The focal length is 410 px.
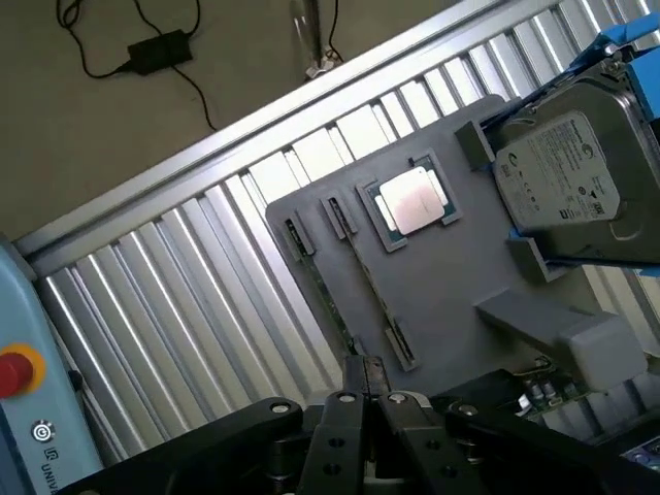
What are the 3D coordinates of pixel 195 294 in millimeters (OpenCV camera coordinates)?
(-111, 35, 336)

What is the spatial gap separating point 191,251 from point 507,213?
0.256 meters

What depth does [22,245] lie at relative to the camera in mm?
332

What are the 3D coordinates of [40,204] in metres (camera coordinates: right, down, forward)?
(-0.873, -0.144, 1.215)

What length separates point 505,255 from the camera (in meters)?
0.319

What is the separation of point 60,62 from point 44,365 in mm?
1272

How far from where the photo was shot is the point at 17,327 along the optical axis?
28.9cm

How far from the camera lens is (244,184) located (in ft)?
1.093

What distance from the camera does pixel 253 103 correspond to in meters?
1.176

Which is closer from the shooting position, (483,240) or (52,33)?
(483,240)

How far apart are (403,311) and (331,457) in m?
0.250

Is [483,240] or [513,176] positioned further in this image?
[483,240]

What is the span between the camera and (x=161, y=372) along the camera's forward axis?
33.6 cm

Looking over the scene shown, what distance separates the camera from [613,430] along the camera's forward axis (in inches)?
12.83

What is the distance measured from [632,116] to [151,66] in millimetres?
1298

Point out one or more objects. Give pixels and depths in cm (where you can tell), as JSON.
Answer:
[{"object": "processor chip", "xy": [413, 201], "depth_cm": 30.5}, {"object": "ram", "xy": [333, 303], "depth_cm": 31.9}, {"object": "silver hard drive", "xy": [572, 170], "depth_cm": 22.0}, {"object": "slatted metal table", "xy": [205, 299], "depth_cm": 33.6}, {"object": "grey holder plate", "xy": [454, 299], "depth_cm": 32.1}, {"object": "red button", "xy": [15, 370]}]

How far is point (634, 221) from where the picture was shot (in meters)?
0.195

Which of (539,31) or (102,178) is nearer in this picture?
(539,31)
